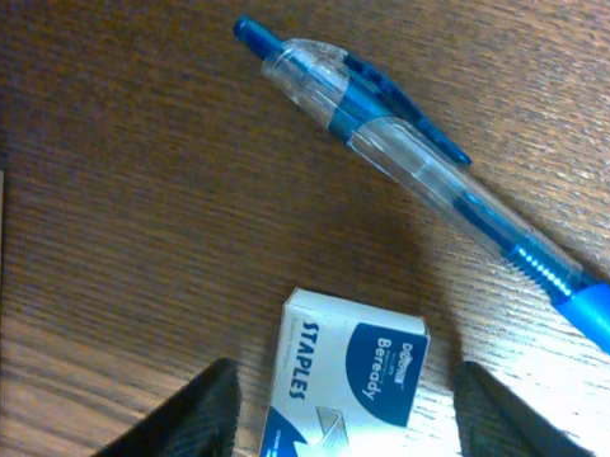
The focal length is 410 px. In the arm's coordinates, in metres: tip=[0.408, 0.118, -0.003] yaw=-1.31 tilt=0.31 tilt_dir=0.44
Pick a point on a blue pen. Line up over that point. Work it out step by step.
Blue pen: pixel (333, 84)
Where the gripper would land: (347, 378)
Offset right in the picture ≈ -0.003 m
Offset up in the picture ≈ 0.064 m
Picture right, in the arm's axes = (cos(yaw), sin(yaw)) = (cos(-1.31), sin(-1.31)) = (0.258, -0.966)
Picture up, in the arm's axes = (-sin(yaw), cos(yaw)) = (0.966, 0.258)
Move = offset right × picture right + offset up × picture up = -0.003 × (0.258, -0.966) + 0.064 × (0.966, 0.258) = (0.061, 0.019) m
New position = tip + move = (0.408, 0.118) + (0.061, 0.019) = (0.469, 0.137) m
Distance to move = √(0.061² + 0.019²) = 0.064 m
Lined up already (within 0.02 m)? 0.064 ≥ 0.02, so no
